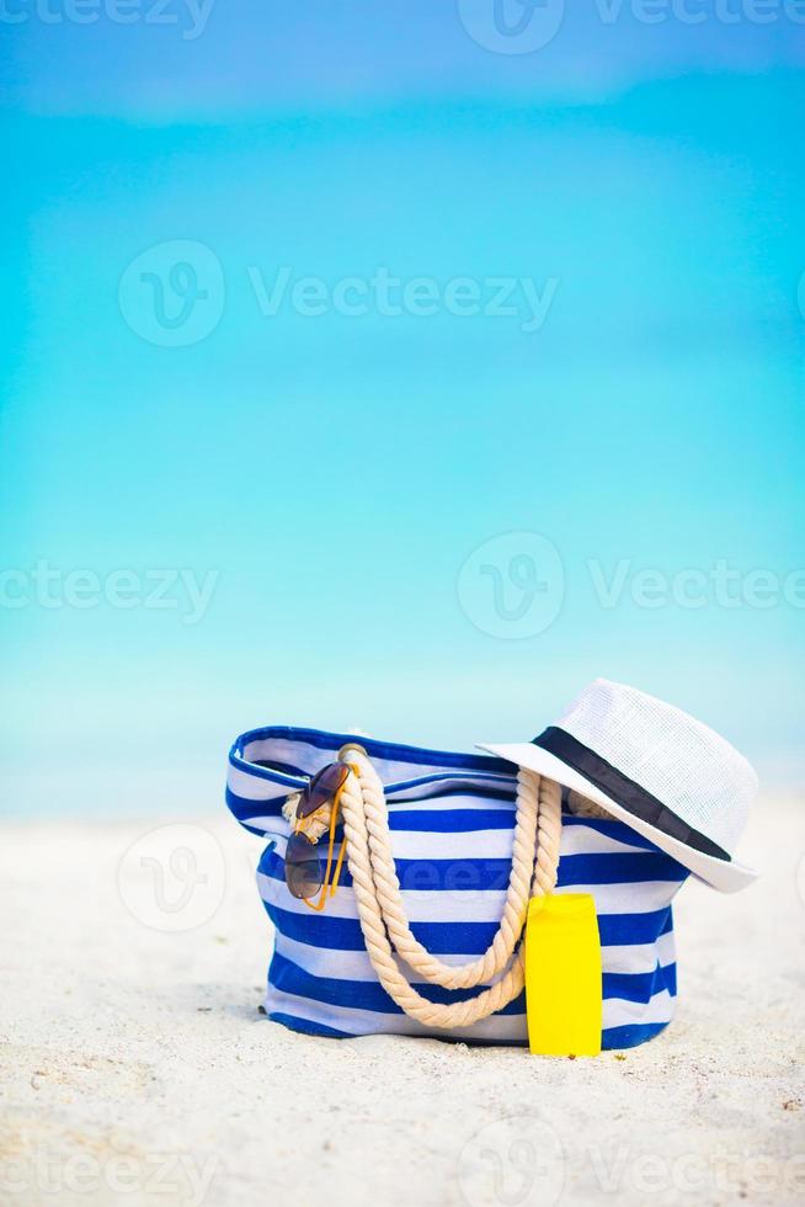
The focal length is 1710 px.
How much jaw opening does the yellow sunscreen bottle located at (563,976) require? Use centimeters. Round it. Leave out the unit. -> 7
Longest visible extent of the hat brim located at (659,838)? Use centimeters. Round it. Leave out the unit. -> 29
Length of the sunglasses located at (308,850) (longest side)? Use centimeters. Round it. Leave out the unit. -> 14
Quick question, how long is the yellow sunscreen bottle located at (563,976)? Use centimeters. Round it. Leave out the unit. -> 15
